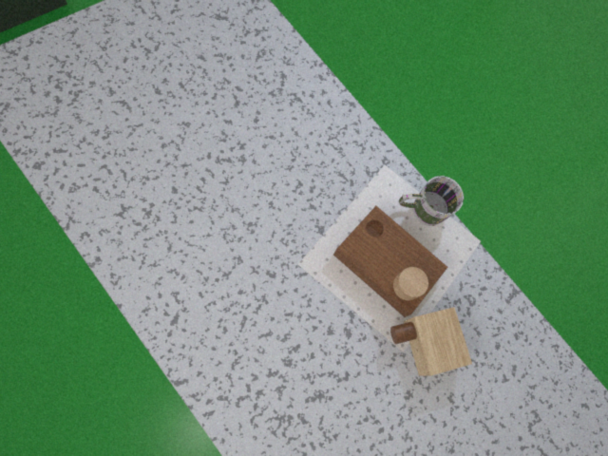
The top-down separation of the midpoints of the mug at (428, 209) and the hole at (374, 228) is 14 cm.
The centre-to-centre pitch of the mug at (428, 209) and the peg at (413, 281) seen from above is 18 cm.
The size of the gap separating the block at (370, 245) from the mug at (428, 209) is 4 cm.
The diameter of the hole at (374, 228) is 3 cm.
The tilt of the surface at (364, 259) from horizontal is 0 degrees.
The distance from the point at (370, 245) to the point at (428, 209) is 13 cm.
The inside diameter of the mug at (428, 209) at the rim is 7 cm.
